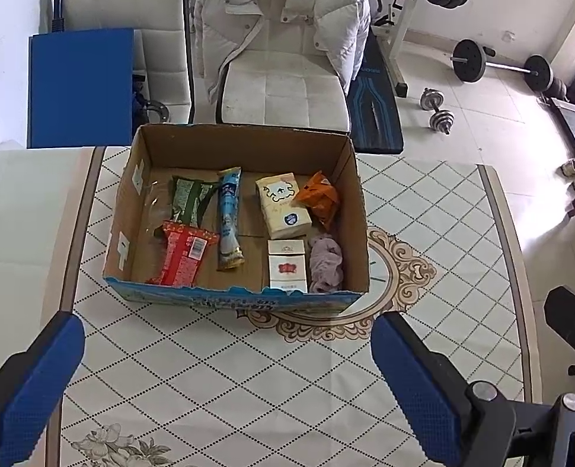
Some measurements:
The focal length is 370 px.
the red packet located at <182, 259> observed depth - 50 centimetres
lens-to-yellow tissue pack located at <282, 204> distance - 56 centimetres
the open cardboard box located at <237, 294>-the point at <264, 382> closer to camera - the open cardboard box located at <237, 294>
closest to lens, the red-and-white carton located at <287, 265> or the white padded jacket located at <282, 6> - the red-and-white carton
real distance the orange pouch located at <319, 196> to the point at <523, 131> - 225 centimetres
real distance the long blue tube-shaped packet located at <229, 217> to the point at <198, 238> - 7 centimetres
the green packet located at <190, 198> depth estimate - 54 centimetres
